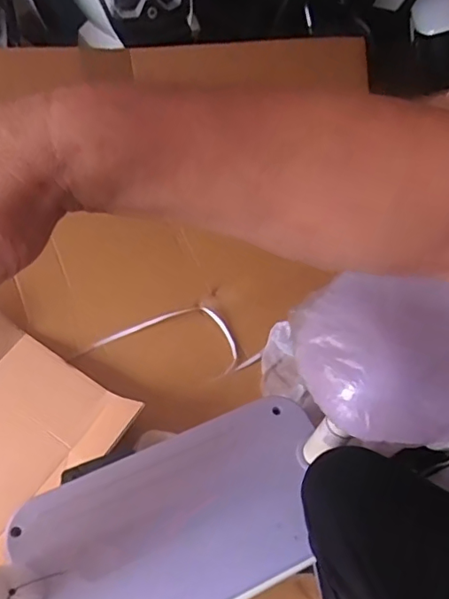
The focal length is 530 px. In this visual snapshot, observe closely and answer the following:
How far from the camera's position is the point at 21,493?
1.142m

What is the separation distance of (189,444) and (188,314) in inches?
27.87

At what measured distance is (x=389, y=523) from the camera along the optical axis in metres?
0.642

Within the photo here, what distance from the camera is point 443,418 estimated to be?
20.53 inches

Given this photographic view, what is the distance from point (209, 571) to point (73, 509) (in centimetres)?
22.1

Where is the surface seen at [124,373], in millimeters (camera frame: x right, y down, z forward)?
(-264, 196, 1379)

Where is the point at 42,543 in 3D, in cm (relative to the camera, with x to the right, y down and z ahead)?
(-26.1, 34.9, 72.9)

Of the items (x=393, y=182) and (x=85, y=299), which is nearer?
(x=393, y=182)

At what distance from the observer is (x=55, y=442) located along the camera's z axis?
119.0 centimetres

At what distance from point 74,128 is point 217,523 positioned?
691 millimetres

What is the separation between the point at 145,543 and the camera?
2.492ft

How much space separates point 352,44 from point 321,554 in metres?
1.956

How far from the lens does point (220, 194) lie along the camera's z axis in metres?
0.259

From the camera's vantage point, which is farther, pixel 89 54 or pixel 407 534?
pixel 89 54

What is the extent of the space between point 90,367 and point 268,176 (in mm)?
1181

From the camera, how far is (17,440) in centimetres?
118.5

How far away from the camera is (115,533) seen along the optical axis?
0.759 meters

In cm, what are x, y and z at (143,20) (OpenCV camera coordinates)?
(-26.4, -90.3, 179.1)

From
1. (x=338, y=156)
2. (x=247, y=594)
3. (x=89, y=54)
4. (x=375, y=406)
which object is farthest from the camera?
(x=89, y=54)

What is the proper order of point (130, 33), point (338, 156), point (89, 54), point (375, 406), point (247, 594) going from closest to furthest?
point (338, 156)
point (375, 406)
point (247, 594)
point (89, 54)
point (130, 33)

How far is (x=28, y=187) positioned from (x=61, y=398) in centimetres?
109.6

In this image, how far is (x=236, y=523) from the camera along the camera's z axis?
77.8 cm

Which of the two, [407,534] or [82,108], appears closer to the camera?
[82,108]
